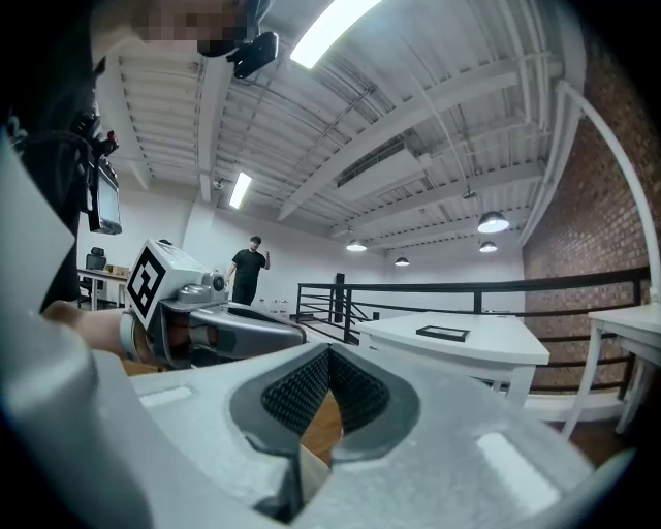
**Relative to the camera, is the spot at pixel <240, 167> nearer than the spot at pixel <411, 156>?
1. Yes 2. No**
2.

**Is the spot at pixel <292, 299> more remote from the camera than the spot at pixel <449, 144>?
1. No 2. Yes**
2.

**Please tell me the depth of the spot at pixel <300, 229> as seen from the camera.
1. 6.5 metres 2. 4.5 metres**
2.

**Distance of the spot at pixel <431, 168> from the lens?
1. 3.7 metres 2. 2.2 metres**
2.

